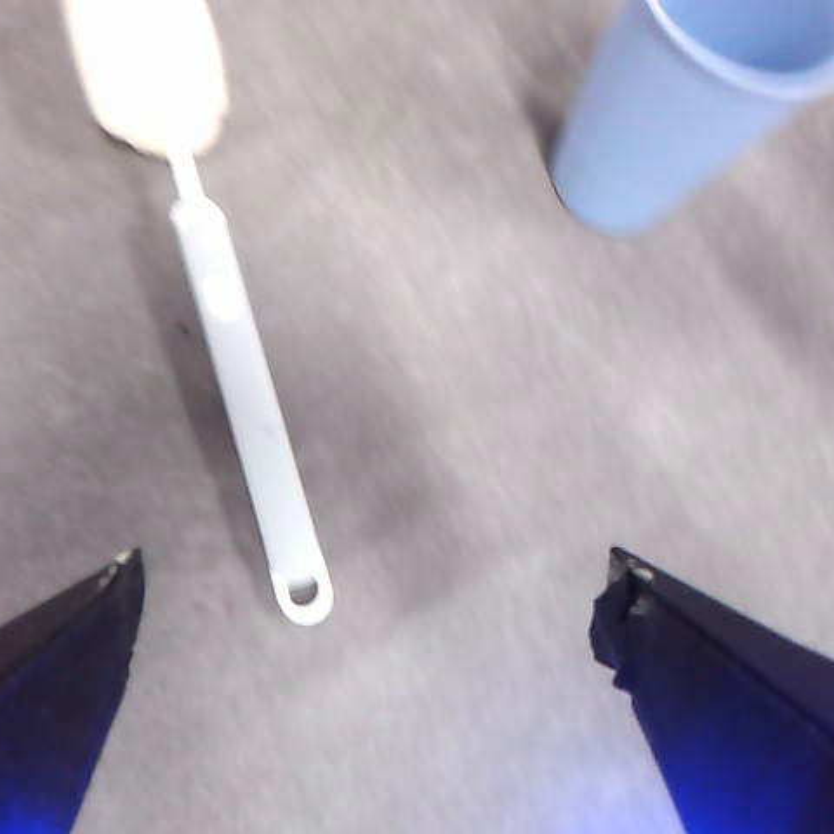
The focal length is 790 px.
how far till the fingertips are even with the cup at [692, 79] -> 180 millimeters or so.
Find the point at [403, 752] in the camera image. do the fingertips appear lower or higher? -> In the camera image, the fingertips appear higher than the point at [403, 752].
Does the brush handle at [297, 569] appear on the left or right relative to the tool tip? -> Left, no doubt.
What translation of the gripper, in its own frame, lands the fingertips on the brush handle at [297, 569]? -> The gripper should go 27 millimeters left, 77 millimeters down and 130 millimeters forward.
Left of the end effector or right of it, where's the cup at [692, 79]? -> Right.
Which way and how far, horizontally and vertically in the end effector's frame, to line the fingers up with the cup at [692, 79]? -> In gripper coordinates, pointing the fingers straight at the cup at [692, 79] calls for a shift of 109 millimeters right and 85 millimeters up.
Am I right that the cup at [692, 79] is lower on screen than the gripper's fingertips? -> No.
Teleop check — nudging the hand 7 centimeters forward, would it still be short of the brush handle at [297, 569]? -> Yes.
